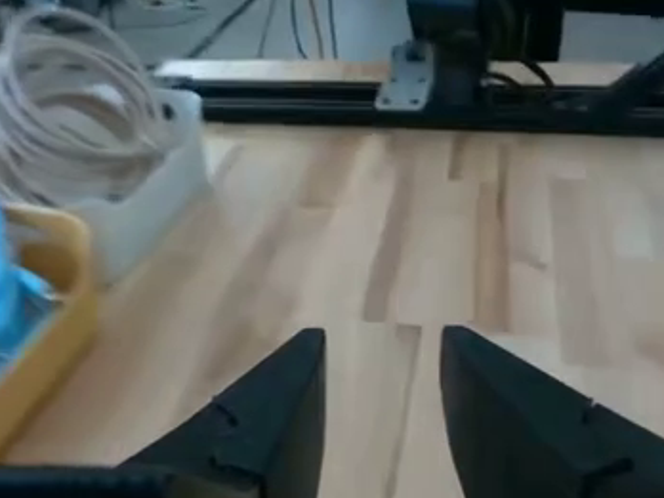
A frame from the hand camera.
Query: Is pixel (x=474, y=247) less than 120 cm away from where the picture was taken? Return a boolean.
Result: True
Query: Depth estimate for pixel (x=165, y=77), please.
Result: Roughly 78.2 cm.
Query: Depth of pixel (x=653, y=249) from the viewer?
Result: Roughly 48.9 cm.
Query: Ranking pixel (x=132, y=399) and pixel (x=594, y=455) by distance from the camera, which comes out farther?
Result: Pixel (x=132, y=399).
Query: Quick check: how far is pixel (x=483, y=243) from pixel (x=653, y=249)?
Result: Roughly 13.1 cm.
